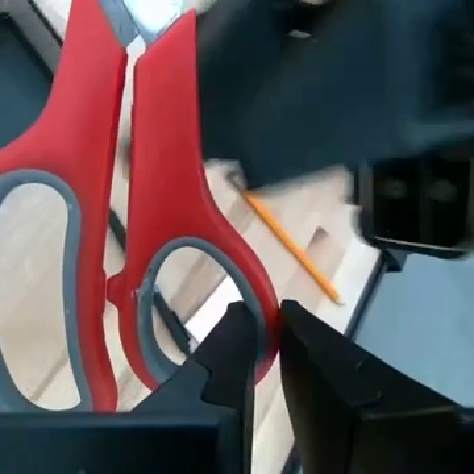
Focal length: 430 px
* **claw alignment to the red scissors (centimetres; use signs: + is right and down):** (-4, -4)
